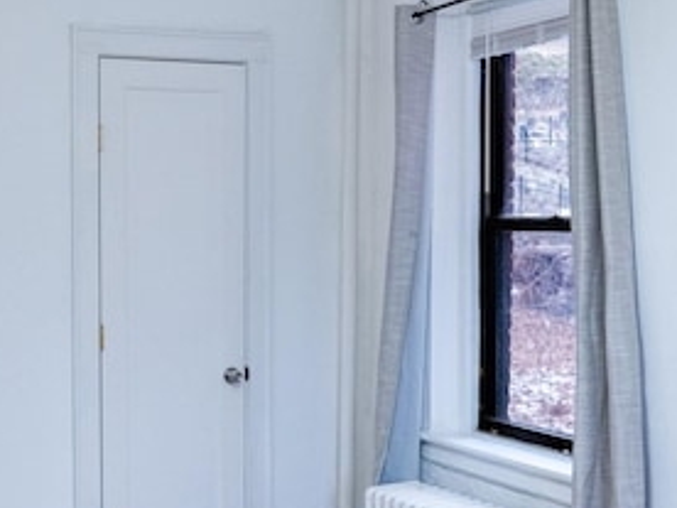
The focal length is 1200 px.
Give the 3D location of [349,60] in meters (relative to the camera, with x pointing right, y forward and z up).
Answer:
(0.04, 4.70, 0.75)

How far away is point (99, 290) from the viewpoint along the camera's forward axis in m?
4.22

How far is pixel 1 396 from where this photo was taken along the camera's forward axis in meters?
4.06

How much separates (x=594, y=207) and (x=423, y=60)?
1028 millimetres

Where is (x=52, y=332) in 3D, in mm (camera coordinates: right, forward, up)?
(-1005, 4138, -277)

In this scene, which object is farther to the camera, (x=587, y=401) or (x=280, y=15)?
(x=280, y=15)

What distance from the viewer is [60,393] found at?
4158 mm

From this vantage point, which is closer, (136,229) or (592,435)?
(592,435)

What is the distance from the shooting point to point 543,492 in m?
3.98

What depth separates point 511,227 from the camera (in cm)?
433

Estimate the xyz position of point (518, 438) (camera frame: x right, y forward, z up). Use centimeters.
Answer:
(63, 437, -65)

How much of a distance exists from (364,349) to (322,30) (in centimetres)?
125

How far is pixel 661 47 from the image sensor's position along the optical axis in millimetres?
3529

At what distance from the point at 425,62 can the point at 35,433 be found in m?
1.91

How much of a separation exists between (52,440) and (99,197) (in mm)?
880

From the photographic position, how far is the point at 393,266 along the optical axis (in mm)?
4385

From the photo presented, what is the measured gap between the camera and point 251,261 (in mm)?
4524

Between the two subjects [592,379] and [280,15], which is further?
[280,15]

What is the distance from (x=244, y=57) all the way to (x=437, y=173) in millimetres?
837

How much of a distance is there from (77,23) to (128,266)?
34.7 inches

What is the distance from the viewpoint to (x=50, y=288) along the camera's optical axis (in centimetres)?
413
